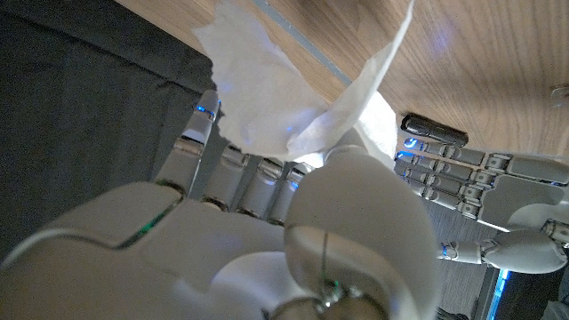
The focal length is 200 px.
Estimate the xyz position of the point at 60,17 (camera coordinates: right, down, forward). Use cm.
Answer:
(-43.1, -26.8, 38.8)

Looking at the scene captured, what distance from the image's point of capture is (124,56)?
1.472 feet

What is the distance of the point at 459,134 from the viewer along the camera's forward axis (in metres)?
0.392

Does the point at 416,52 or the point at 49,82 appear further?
the point at 49,82

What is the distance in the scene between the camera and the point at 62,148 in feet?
1.432

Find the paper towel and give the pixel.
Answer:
(293, 106)

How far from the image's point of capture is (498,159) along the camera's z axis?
11.03 inches

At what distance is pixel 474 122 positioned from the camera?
13.70 inches

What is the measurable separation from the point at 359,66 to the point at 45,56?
23.43 inches

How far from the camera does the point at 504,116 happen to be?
30.3 cm

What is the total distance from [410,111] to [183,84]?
1.767 feet

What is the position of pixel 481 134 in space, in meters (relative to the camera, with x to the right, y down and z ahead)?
(0.385, -0.053, 0.378)

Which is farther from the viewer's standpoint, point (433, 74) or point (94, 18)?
point (94, 18)

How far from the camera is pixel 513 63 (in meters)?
0.213

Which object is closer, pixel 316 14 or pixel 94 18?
pixel 316 14

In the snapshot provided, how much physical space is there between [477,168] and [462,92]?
11.0cm

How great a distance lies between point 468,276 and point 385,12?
1817mm

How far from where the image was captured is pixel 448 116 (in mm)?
356
